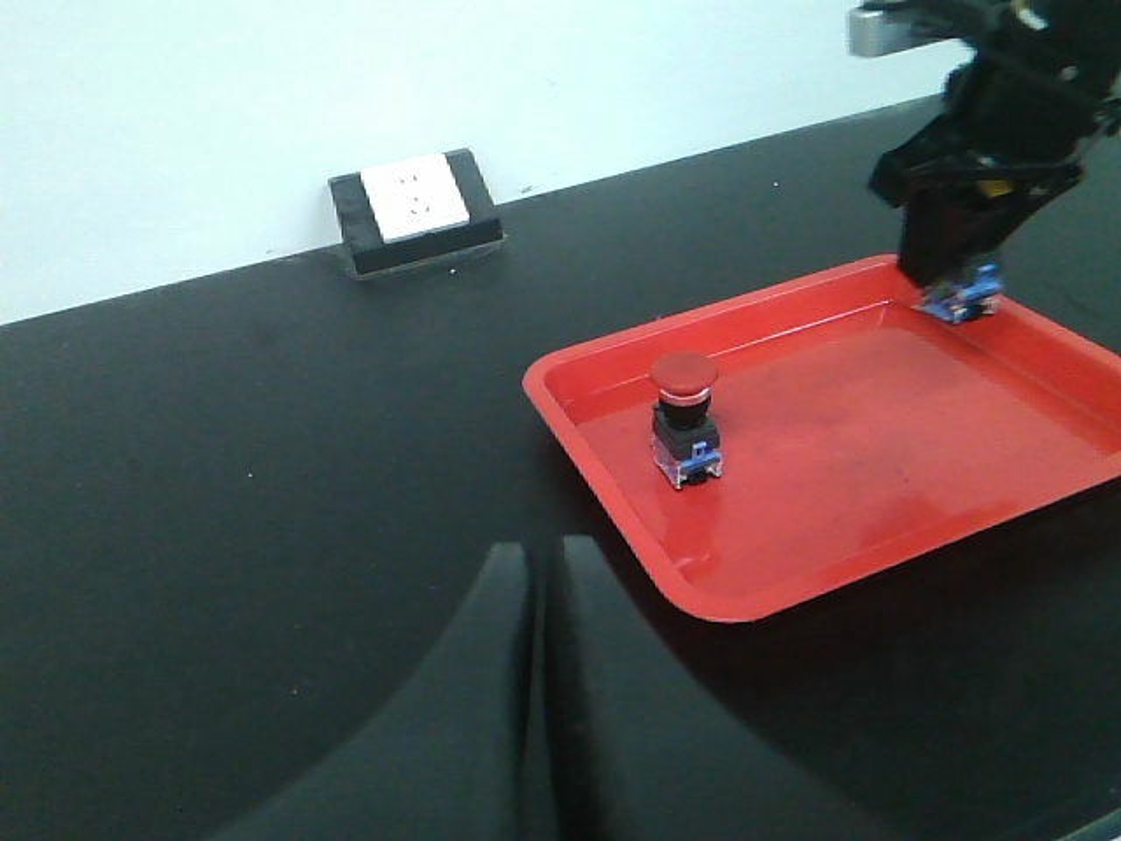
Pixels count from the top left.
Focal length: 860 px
The red cap at 683,375 sits 48.3 cm from the camera.
The real-world width of the red cap at 683,375 is close to 3.5 cm.
